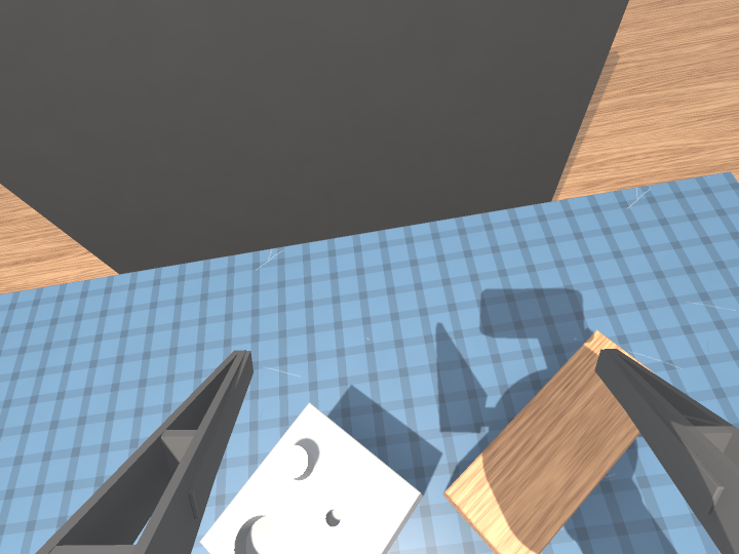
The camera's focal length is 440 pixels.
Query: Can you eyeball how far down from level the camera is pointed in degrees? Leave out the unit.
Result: 61
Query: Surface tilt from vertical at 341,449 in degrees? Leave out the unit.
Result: 90
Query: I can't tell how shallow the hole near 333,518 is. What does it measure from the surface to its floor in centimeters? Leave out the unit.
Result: 0.9
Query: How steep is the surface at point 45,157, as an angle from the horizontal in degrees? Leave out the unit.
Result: 90
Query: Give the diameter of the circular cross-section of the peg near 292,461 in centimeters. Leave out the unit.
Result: 1.8
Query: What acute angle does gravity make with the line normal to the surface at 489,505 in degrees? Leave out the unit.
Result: 0
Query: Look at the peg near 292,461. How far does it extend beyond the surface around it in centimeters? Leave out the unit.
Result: 1.5
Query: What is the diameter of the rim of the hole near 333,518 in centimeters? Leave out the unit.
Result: 0.9
